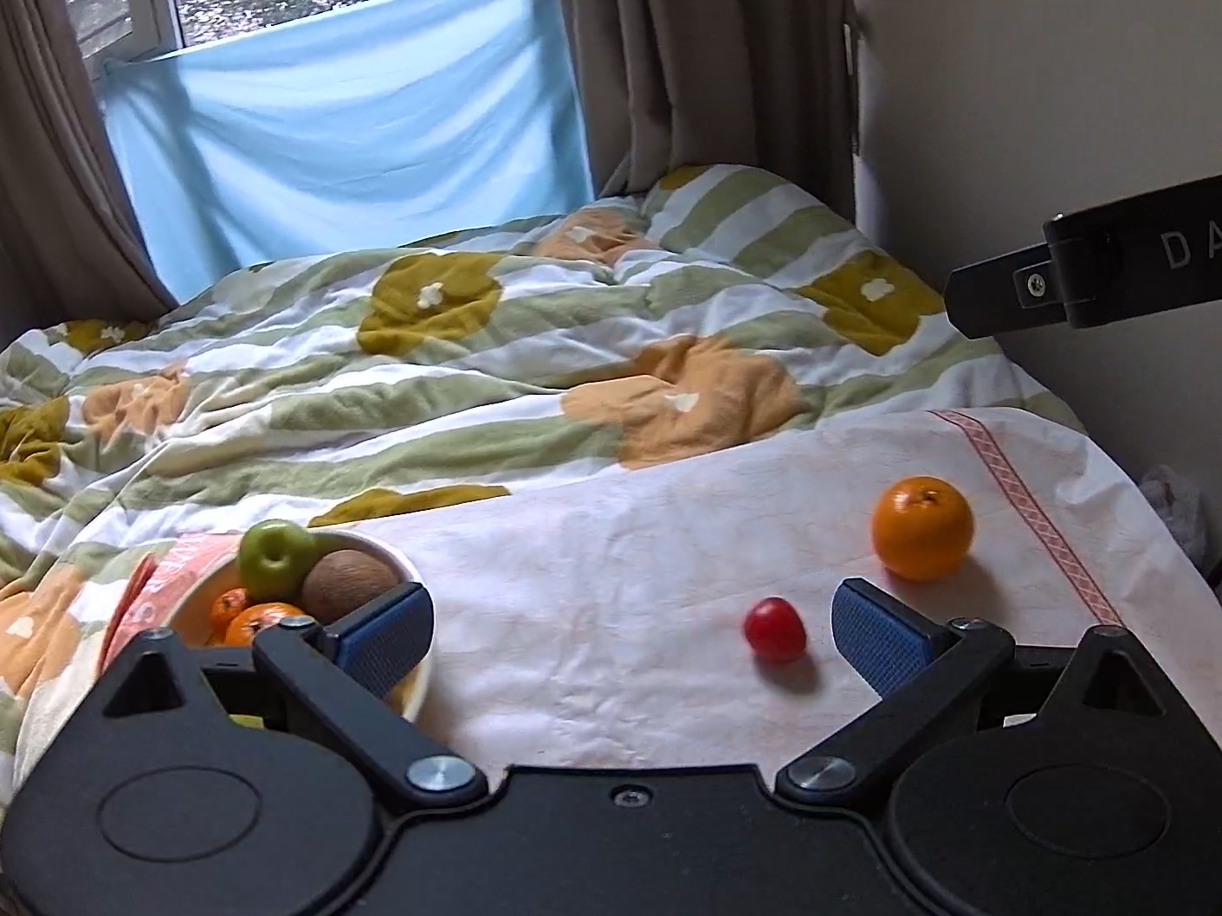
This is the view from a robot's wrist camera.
**Question:** How wide is the small red tomato at pixel (773, 628), for grasping purposes? Measure in cm. Round it.
**Answer:** roughly 3 cm

**Question:** How far into the scene is the green apple, counting from the camera? Measure in cm. Round it.
**Answer:** roughly 33 cm

